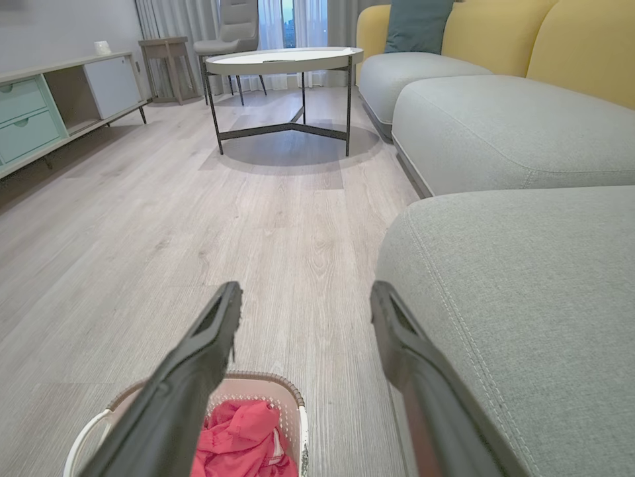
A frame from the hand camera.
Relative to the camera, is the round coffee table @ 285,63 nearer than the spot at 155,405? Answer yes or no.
no
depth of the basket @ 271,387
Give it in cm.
~49.4 centimeters
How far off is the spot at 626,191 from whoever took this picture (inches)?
~19.3 inches
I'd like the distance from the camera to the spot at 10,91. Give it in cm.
~137.3 centimeters
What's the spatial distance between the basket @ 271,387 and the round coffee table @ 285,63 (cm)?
~146.0 centimeters
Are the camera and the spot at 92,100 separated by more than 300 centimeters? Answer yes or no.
no
